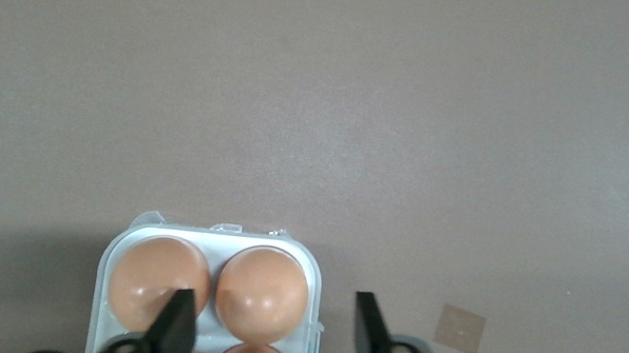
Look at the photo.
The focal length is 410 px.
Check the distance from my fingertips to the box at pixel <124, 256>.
0.072 meters

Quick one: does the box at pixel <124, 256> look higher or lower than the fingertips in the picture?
higher

